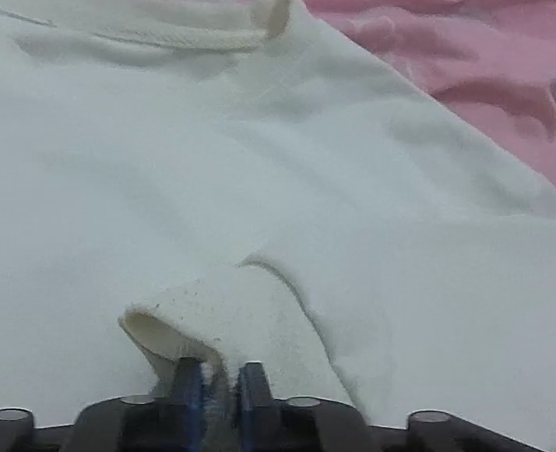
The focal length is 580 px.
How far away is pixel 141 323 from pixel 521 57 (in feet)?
1.10

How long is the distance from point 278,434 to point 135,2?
21.2 centimetres

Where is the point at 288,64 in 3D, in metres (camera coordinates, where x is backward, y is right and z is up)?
(-0.271, 0.006, 0.077)

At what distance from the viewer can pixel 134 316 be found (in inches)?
6.07

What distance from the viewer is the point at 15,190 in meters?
0.16

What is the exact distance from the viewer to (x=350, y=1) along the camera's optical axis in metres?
0.32

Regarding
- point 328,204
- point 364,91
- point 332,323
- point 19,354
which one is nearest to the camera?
point 19,354

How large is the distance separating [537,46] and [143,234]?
0.34 metres

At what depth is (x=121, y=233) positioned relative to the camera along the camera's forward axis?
0.18 meters

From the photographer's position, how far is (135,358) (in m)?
0.15

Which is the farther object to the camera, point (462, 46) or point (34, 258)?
point (462, 46)

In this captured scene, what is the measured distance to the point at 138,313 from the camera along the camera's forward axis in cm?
15.4

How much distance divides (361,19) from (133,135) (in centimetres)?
16.4

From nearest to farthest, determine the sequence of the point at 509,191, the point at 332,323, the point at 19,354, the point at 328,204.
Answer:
the point at 19,354 < the point at 332,323 < the point at 328,204 < the point at 509,191

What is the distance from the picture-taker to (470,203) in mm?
318

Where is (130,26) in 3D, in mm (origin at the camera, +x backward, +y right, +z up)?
(-245, -64, 90)

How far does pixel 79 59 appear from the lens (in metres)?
0.23

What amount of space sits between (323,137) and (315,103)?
0.02m

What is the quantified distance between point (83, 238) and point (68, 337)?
0.03 m

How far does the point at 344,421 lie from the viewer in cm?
9.7

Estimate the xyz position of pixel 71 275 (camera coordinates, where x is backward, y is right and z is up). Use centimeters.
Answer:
(-15.4, -5.7, -1.4)

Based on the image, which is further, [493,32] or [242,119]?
[493,32]
